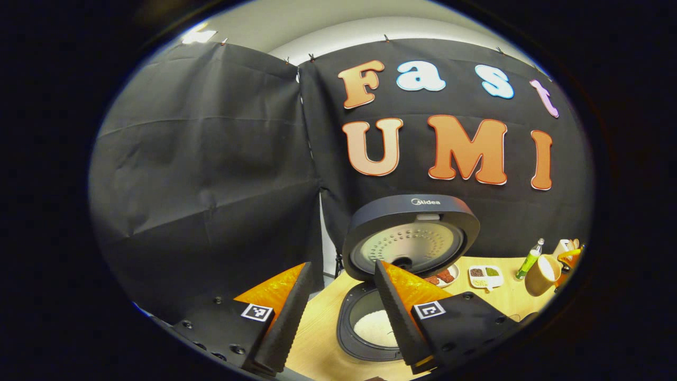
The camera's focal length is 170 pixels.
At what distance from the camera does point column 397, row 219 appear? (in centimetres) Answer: 18.8cm
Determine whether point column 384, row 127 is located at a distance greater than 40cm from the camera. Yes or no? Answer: yes
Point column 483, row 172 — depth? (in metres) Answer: 0.491m
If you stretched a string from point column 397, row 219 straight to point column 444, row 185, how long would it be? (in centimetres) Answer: 56.3cm
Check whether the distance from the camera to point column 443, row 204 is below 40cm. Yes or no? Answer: yes
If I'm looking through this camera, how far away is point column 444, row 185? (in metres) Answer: 0.609m
